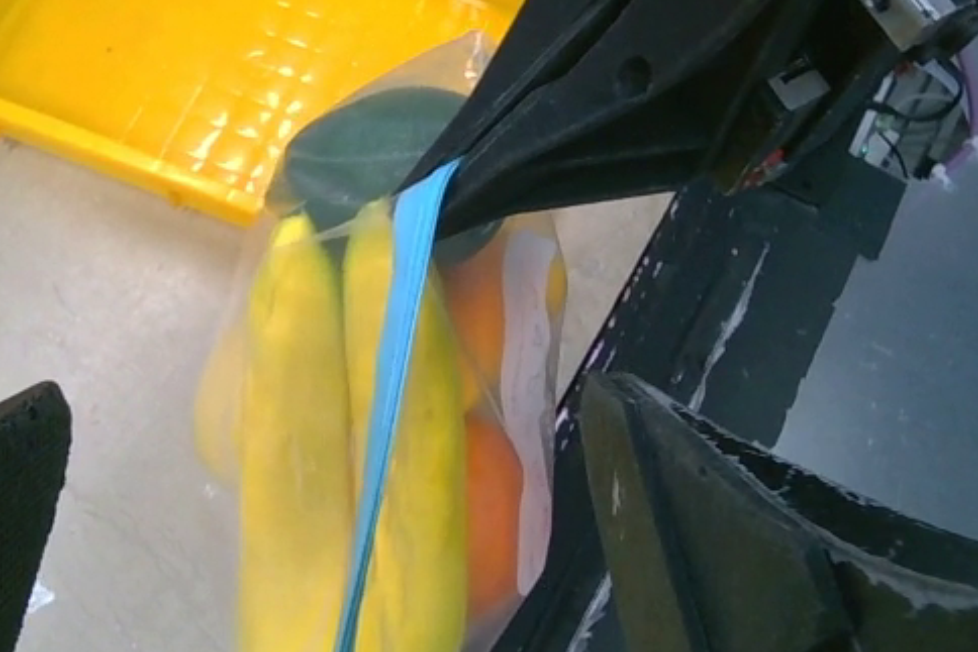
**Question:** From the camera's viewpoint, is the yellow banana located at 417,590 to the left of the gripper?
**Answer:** no

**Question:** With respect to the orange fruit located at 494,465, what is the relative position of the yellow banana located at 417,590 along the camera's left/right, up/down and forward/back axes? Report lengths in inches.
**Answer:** left by 1.0 inches, down by 1.0 inches and back by 1.3 inches

